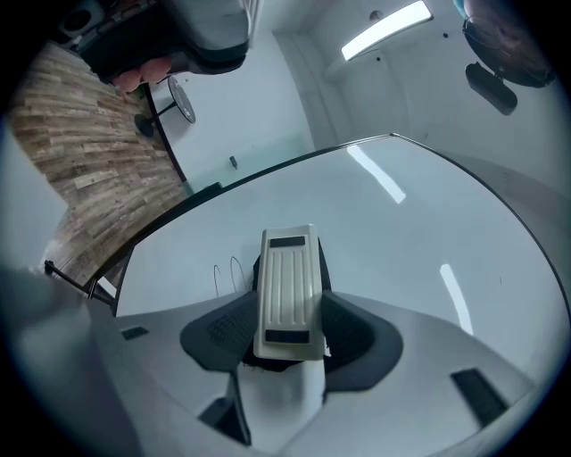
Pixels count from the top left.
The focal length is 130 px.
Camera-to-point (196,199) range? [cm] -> 28.5 cm.
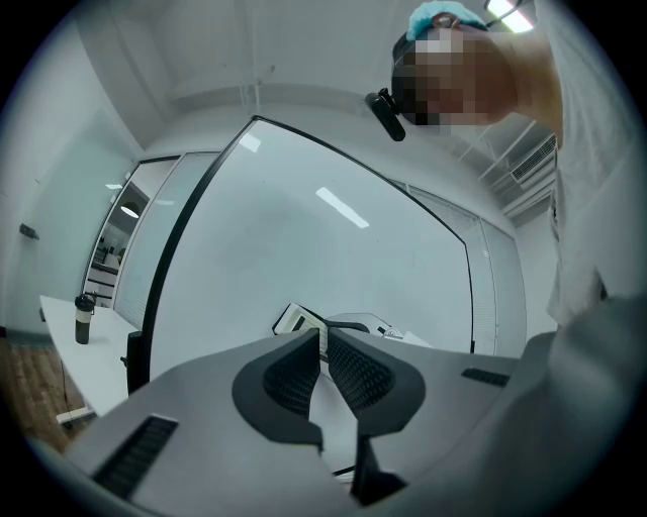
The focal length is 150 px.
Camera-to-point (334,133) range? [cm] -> 129.4 cm.
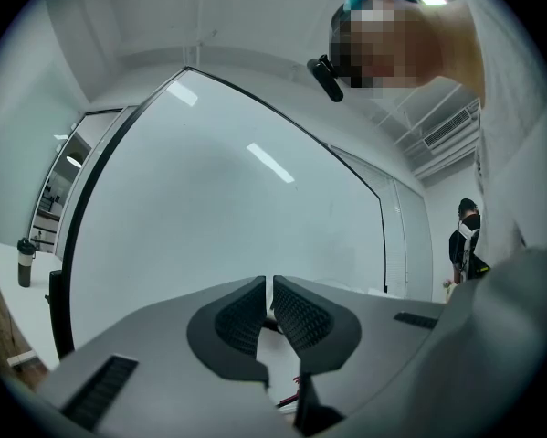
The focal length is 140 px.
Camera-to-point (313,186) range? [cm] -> 39.7 cm.
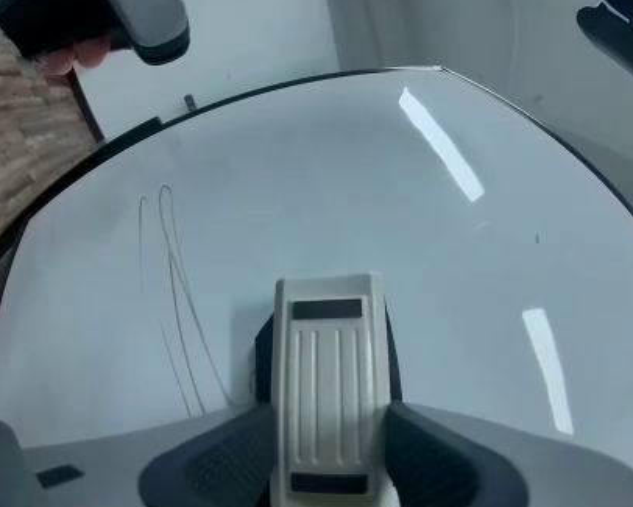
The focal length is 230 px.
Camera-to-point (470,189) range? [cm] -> 18.5 cm.
